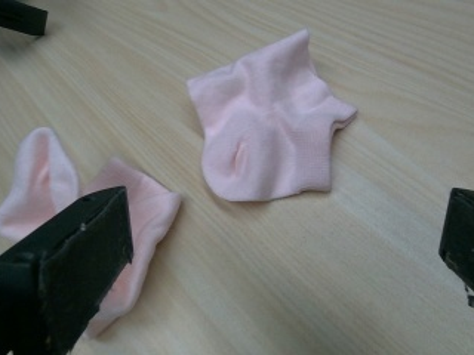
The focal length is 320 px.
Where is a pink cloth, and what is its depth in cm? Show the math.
Location: (273, 114)
Edges: (201, 159), (339, 100)
Size in the image = sqrt((339 - 201)^2 + (159 - 100)^2) = 150 px
Real size ≈ 8.5 cm
Depth = focal length * real size / size in the image = 320 * 8.5 / 150 = 18.1 cm
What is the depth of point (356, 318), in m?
0.135
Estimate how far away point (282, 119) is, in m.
0.174
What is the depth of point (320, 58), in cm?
21.6
